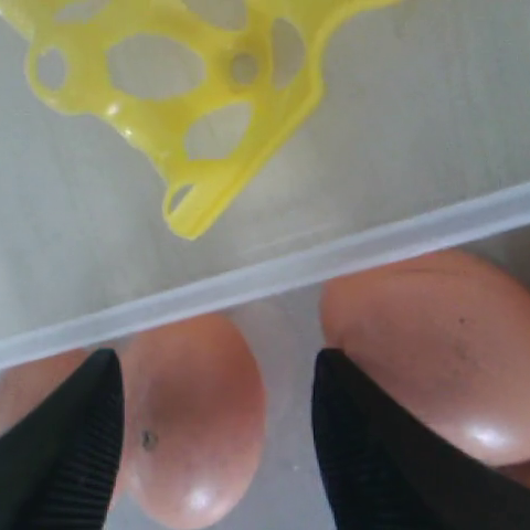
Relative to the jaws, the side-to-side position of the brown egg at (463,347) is 4.8 cm right.
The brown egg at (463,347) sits 10.8 cm from the camera.
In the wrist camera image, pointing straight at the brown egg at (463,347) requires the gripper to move up.
